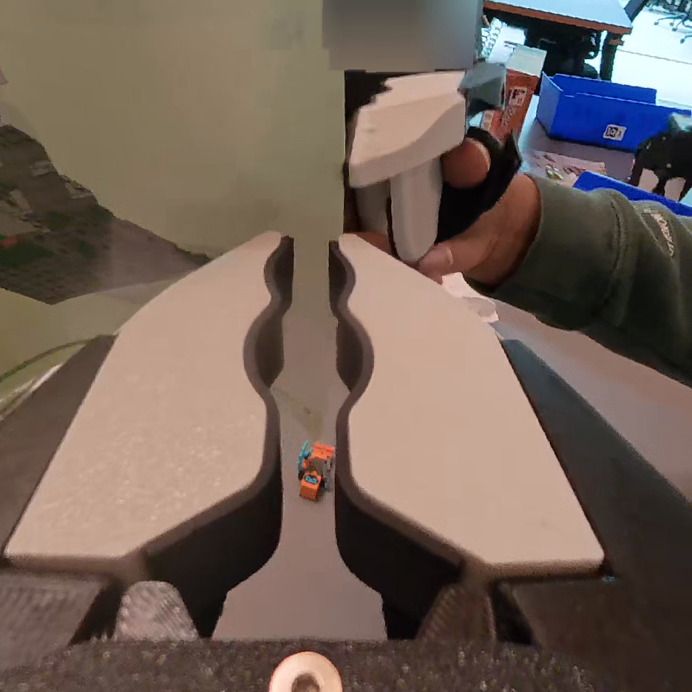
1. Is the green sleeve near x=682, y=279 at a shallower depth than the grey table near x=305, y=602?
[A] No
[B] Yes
B
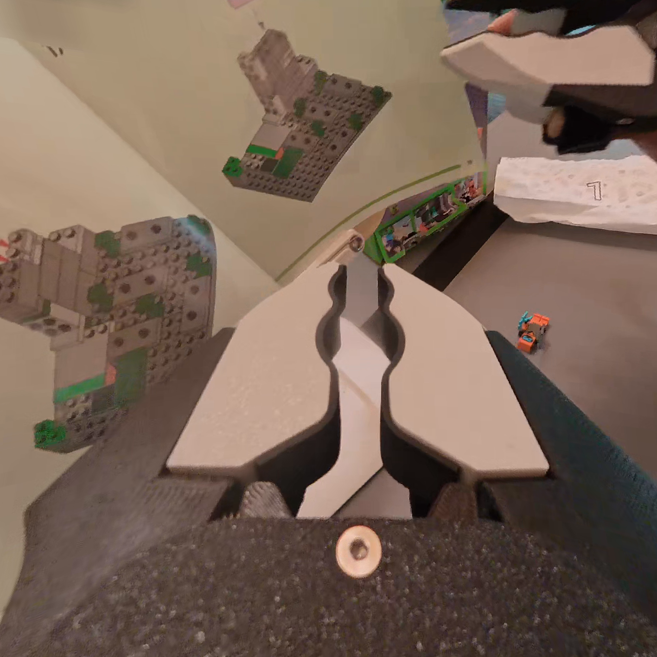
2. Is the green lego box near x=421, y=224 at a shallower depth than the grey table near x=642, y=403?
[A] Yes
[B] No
B
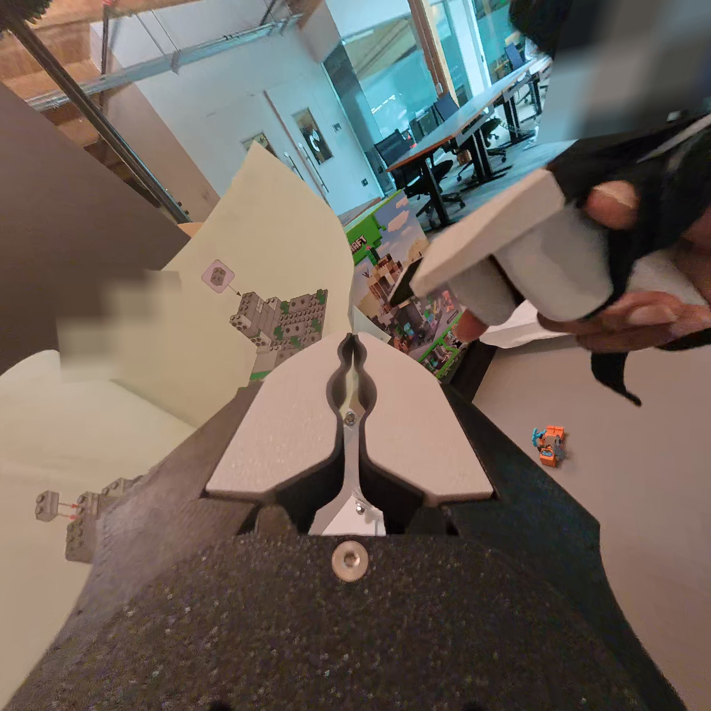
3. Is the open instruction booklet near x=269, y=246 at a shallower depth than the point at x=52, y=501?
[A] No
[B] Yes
A
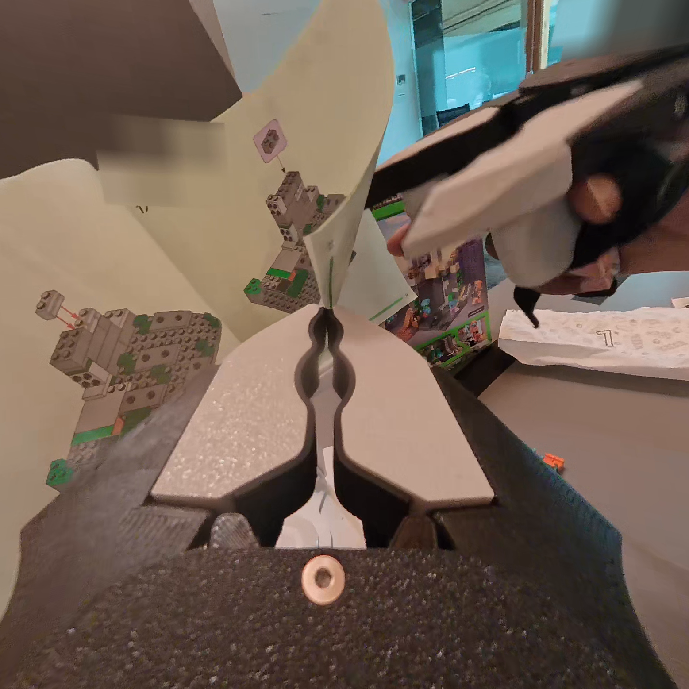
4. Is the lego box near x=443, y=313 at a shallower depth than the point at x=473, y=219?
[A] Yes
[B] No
B
